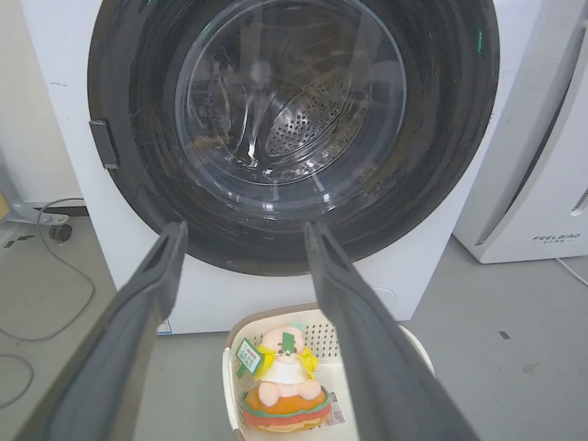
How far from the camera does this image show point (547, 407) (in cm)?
60.0

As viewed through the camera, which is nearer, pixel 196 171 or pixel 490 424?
pixel 196 171

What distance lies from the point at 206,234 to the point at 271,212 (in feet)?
0.37

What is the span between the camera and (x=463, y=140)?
1.325 feet

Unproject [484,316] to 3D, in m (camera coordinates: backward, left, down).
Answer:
(-0.768, -0.448, 0.229)

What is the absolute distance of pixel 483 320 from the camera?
0.76m

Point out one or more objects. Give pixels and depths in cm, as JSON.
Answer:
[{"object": "door", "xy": [432, 122], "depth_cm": 39.7}]

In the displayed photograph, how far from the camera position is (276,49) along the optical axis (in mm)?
369

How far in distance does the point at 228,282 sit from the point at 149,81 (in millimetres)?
357

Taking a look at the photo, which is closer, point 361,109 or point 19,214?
point 361,109

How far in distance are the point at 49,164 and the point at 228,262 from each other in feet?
2.69

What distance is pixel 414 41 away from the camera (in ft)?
1.14

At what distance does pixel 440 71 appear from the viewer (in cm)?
36.0

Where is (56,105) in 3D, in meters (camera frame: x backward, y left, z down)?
(-0.324, 0.294, -0.143)

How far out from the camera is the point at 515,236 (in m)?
0.85

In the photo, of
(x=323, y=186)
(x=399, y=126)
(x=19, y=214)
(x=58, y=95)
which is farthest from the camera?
(x=19, y=214)

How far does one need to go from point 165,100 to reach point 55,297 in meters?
0.67

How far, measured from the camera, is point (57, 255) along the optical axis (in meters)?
0.81
